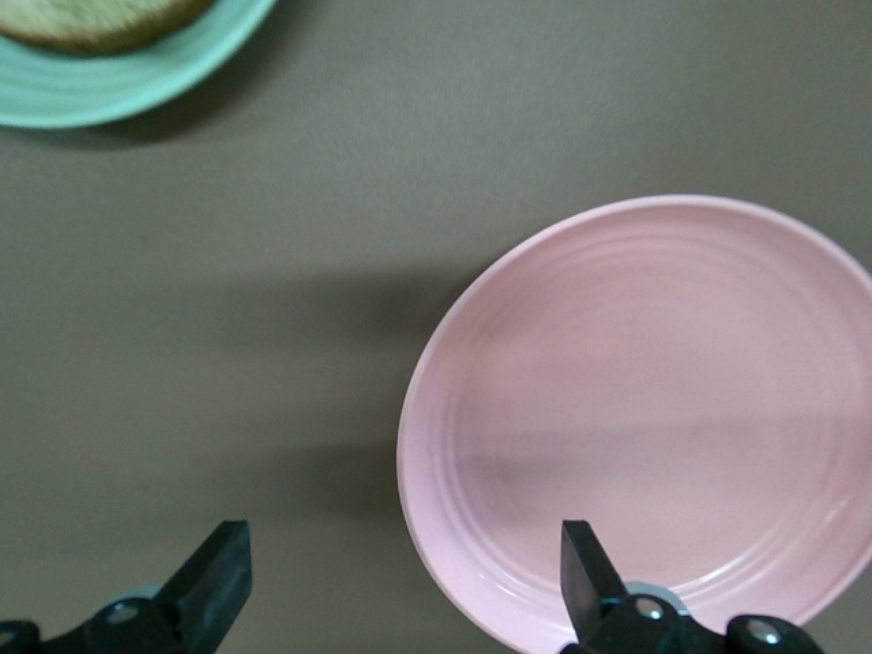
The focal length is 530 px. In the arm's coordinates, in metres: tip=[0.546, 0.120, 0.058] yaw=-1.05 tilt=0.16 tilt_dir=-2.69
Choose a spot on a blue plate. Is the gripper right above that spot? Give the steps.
Blue plate: at (49, 91)
Spot straight below the gripper: (413, 474)
Error right in the image ≈ -0.122 m
Error up in the image ≈ 0.140 m
Image right, in the arm's axes = (cos(yaw), sin(yaw)) = (cos(-1.05), sin(-1.05)) = (0.498, -0.867)
Image up, in the arm's axes = (-sin(yaw), cos(yaw)) = (0.867, 0.498)
Move = error right × image right + error up × image up = -0.122 × (0.498, -0.867) + 0.140 × (0.867, 0.498) = (0.061, 0.175) m
New position = tip + move = (0.546, 0.120) + (0.061, 0.175) = (0.607, 0.295) m
Length of the move = √(0.061² + 0.175²) = 0.185 m
Lined up (within 0.02 m)? 0.185 ≥ 0.02, so no
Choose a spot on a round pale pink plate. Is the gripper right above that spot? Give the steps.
Round pale pink plate: at (651, 375)
Spot straight below the gripper: (413, 474)
Error right in the image ≈ 0.097 m
Error up in the image ≈ 0.030 m
Image right, in the arm's axes = (cos(yaw), sin(yaw)) = (cos(-1.05), sin(-1.05)) = (0.498, -0.867)
Image up, in the arm's axes = (-sin(yaw), cos(yaw)) = (0.867, 0.498)
Move = error right × image right + error up × image up = 0.097 × (0.498, -0.867) + 0.030 × (0.867, 0.498) = (0.074, -0.069) m
New position = tip + move = (0.546, 0.120) + (0.074, -0.069) = (0.620, 0.051) m
Length of the move = √(0.074² + (-0.069)²) = 0.101 m
Lined up (within 0.02 m)? 0.101 ≥ 0.02, so no
